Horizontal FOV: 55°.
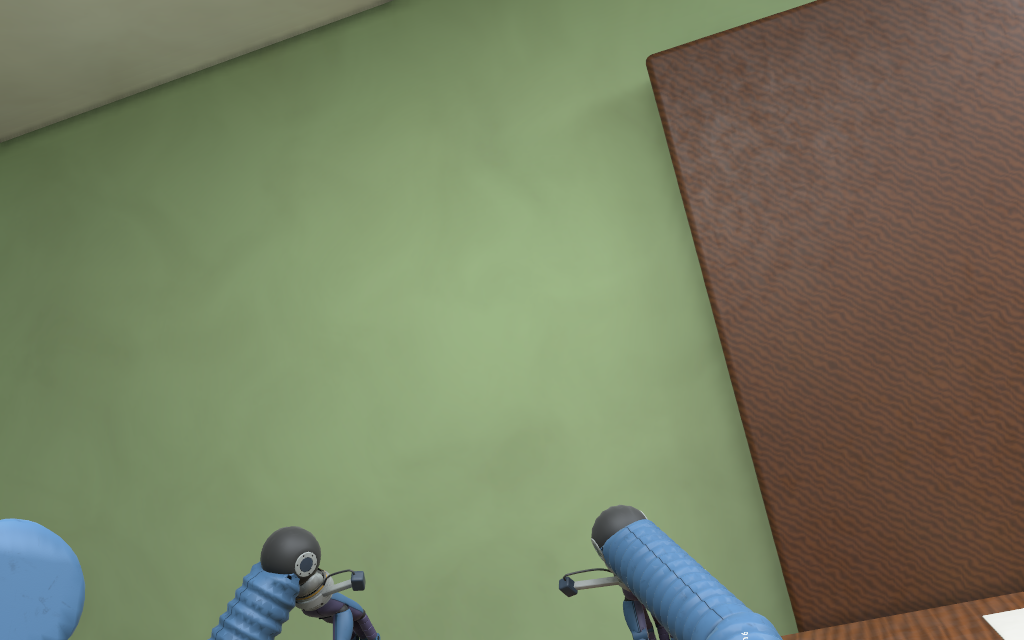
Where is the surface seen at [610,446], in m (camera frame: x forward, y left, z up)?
(2.615, -0.264, -0.339)

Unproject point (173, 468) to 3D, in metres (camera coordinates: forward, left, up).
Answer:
(2.941, 1.020, -0.448)

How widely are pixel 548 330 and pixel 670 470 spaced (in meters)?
0.498

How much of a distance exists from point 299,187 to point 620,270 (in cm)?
99.5

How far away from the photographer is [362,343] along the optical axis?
2.814 meters

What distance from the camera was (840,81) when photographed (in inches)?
93.82

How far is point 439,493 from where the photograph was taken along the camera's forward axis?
272.6 centimetres

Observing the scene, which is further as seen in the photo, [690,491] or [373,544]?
[373,544]

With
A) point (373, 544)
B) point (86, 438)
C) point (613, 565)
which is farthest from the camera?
point (86, 438)

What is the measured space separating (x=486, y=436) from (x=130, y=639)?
1.276 metres

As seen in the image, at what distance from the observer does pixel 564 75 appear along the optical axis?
8.909 ft

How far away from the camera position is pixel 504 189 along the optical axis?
2.737 meters

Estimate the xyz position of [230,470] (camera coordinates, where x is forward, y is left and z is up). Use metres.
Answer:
(2.893, 0.835, -0.446)

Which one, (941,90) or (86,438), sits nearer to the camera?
(941,90)

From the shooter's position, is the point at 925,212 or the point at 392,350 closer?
the point at 925,212

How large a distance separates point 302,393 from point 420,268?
1.668 feet

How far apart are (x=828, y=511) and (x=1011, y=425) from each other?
0.455 m

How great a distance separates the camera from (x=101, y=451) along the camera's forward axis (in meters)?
3.007

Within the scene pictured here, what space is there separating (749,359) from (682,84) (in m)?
0.717

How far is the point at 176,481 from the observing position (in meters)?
2.935

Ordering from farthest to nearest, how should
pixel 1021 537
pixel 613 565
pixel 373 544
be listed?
pixel 373 544 > pixel 1021 537 > pixel 613 565

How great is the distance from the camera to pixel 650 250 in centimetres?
262.3

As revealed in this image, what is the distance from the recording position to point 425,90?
2817mm
